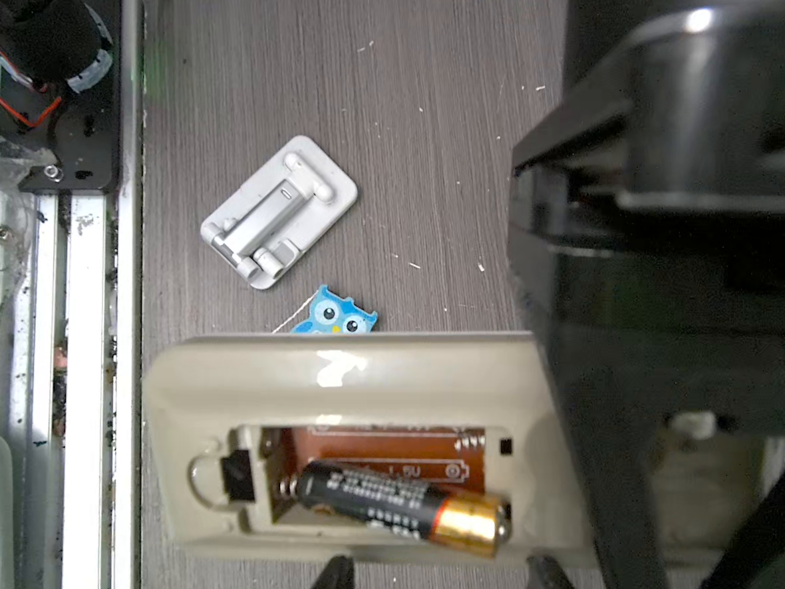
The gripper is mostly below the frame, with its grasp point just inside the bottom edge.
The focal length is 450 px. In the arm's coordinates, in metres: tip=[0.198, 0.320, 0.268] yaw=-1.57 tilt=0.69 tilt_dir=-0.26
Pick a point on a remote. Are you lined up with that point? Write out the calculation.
Remote: pixel (361, 368)
Going straight down, the gripper lands at: (439, 578)
Error right in the image ≈ -0.018 m
Error up in the image ≈ 0.040 m
Image right, in the arm's axes = (cos(yaw), sin(yaw)) = (cos(-1.57), sin(-1.57)) = (0.001, -1.000)
Image up, in the arm's axes = (-sin(yaw), cos(yaw)) = (1.000, 0.001)
Move = error right · image right + error up · image up = -0.018 · (0.001, -1.000) + 0.040 · (1.000, 0.001) = (0.040, 0.018) m
New position = tip + move = (0.198, 0.320) + (0.040, 0.018) = (0.238, 0.338) m
Distance to move = √(0.040² + 0.018²) = 0.044 m
Lined up (within 0.02 m)? 0.044 ≥ 0.02, so no
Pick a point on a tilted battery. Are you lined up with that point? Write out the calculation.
Tilted battery: pixel (402, 500)
Going straight down, the gripper lands at: (439, 578)
Error right in the image ≈ -0.009 m
Error up in the image ≈ 0.016 m
Image right, in the arm's axes = (cos(yaw), sin(yaw)) = (cos(-1.57), sin(-1.57)) = (0.001, -1.000)
Image up, in the arm's axes = (-sin(yaw), cos(yaw)) = (1.000, 0.001)
Move = error right · image right + error up · image up = -0.009 · (0.001, -1.000) + 0.016 · (1.000, 0.001) = (0.016, 0.009) m
New position = tip + move = (0.198, 0.320) + (0.016, 0.009) = (0.214, 0.329) m
Distance to move = √(0.016² + 0.009²) = 0.018 m
Lined up (within 0.02 m)? 0.018 < 0.02, so yes
